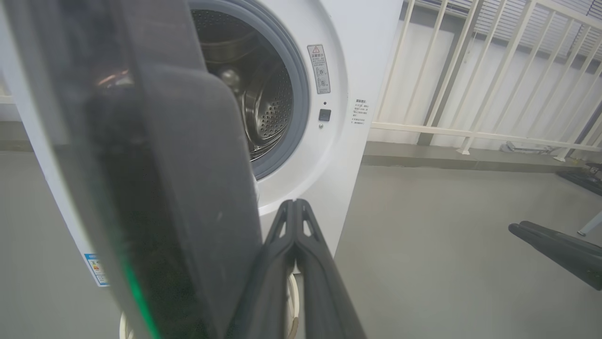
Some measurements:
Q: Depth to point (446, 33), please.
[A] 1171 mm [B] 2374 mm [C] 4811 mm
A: A
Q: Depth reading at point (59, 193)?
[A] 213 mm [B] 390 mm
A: B
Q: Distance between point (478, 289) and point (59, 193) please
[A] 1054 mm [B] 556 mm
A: A
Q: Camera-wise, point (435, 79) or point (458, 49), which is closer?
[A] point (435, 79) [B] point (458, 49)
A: B
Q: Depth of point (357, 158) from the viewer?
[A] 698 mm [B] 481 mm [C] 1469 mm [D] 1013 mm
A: B
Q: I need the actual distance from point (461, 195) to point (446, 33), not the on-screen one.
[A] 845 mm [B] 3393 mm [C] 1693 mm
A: A
